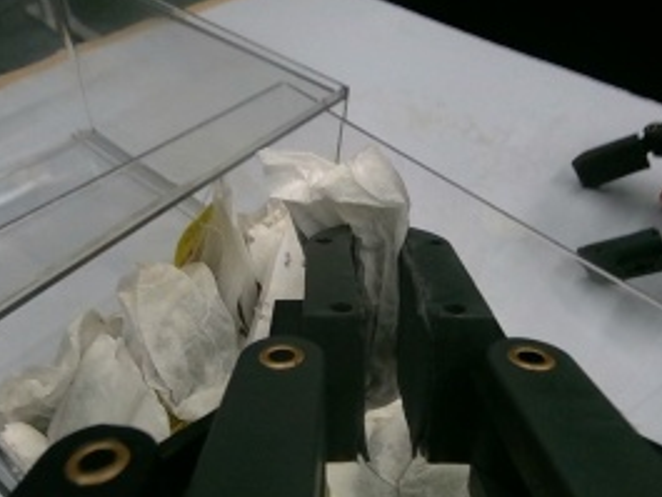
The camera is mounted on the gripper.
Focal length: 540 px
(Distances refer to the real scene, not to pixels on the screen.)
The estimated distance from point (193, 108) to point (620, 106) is 0.347 m.
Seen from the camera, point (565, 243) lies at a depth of 0.319 m.
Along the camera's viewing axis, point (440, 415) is 0.080 m out.
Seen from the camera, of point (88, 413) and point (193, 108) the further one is point (193, 108).
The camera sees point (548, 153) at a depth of 0.380 m.
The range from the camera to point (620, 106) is 0.433 m.
